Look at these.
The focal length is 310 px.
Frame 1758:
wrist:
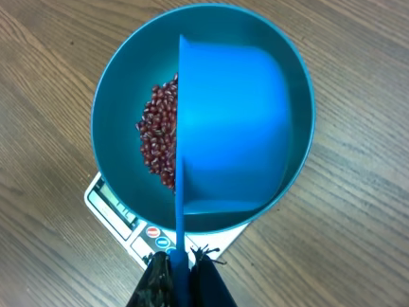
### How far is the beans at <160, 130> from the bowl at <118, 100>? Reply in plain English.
45 mm

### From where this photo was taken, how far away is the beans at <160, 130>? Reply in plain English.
Roughly 279 mm from the viewpoint.

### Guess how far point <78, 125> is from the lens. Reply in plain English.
366 mm or so.

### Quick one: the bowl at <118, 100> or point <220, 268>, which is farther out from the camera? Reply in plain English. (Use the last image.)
point <220, 268>

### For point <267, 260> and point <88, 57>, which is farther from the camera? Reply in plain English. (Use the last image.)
My answer is point <88, 57>.

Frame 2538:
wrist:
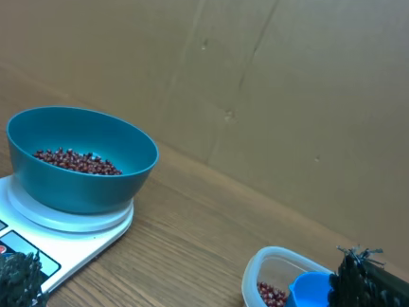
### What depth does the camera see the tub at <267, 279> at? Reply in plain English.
Depth: 345 mm.

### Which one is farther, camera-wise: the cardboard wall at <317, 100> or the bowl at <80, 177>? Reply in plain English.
The cardboard wall.

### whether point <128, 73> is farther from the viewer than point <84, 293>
Yes.

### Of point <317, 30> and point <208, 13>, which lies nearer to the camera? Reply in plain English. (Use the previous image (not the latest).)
Point <208, 13>, I think.

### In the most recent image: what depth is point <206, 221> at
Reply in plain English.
It's about 474 mm away.

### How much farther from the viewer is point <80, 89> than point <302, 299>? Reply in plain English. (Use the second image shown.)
Something like 428 mm.

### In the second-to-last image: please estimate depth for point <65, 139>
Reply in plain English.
Its depth is about 369 mm.

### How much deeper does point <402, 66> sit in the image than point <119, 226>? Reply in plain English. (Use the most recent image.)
Depth difference is 162 mm.

